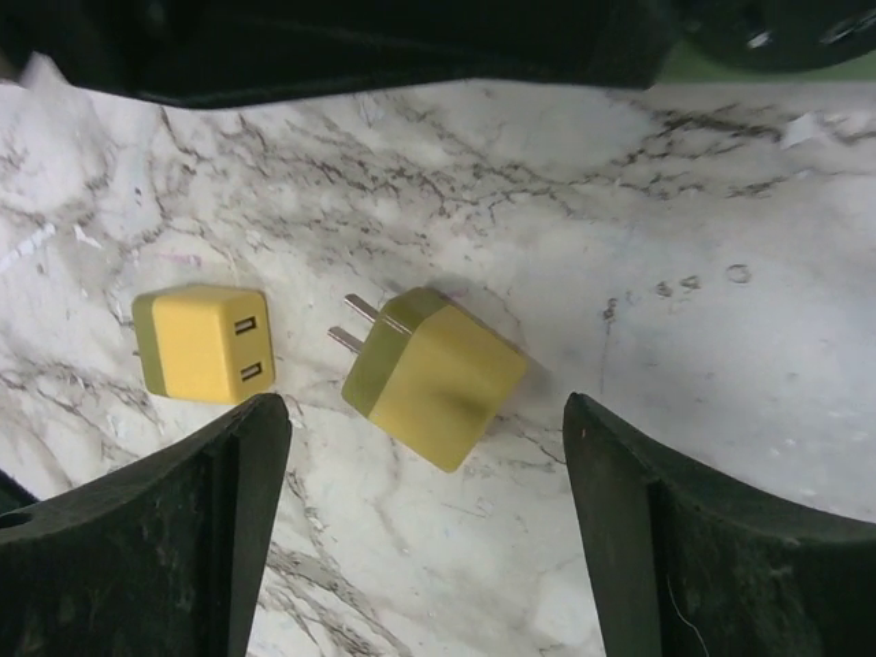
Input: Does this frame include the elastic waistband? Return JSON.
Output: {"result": false}
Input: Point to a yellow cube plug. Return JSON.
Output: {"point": [433, 377]}
